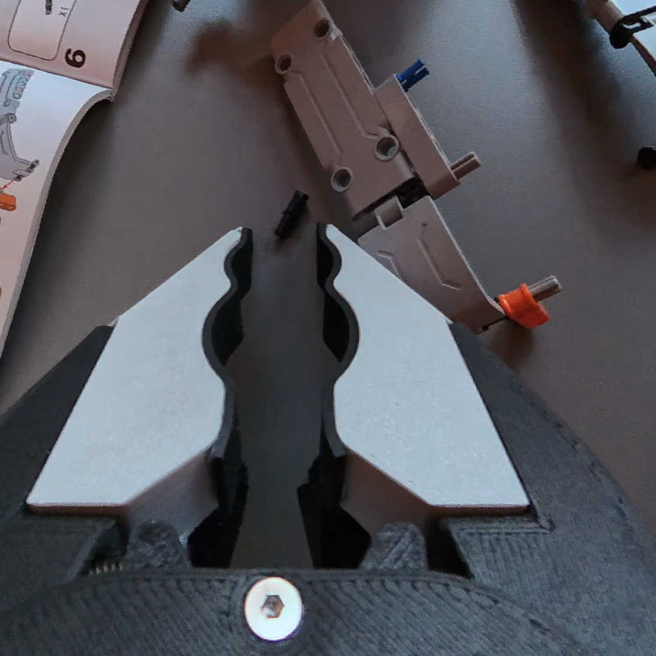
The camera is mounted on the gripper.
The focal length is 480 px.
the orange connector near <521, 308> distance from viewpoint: 0.139 m
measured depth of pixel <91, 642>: 0.050 m
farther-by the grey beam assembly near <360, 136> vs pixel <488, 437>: 0.062 m
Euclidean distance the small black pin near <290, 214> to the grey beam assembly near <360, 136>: 0.032 m
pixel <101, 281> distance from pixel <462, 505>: 0.125 m
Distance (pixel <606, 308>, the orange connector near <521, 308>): 0.040 m
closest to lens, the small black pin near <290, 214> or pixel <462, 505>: Pixel <462, 505>
